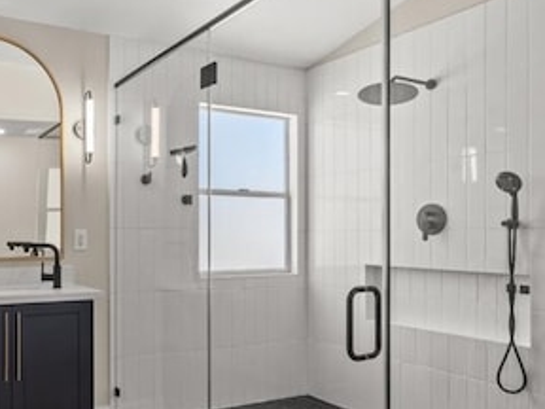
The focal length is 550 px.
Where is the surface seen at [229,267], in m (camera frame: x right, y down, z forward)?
(-0.21, 0.29, 2.54)

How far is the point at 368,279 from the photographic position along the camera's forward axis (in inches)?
74.0

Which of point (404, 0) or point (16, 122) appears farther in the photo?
point (16, 122)

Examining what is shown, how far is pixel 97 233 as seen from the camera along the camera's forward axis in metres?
3.12

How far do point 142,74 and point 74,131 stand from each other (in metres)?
0.52

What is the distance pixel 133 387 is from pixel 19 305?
982mm

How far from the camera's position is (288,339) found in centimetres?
228

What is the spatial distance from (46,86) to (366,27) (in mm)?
1880

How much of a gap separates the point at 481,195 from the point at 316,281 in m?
0.66

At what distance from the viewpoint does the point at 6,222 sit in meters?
2.79

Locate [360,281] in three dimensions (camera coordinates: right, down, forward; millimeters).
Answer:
(268, 256, 1923)

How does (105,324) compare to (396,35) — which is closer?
(396,35)

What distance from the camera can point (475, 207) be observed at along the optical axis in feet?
7.28

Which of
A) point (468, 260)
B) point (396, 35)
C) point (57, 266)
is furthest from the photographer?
point (57, 266)

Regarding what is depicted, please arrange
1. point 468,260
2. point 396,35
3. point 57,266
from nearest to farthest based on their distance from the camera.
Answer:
point 396,35 → point 468,260 → point 57,266

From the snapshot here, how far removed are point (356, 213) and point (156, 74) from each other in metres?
1.55

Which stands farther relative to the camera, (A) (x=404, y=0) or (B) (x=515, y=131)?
(B) (x=515, y=131)

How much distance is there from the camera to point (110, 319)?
10.3ft

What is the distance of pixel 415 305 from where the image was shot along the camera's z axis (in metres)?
1.91

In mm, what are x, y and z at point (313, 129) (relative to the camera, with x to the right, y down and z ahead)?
(130, -276, 2156)

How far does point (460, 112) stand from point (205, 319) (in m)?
1.39

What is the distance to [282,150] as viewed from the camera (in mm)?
2294

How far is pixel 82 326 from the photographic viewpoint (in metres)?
2.60
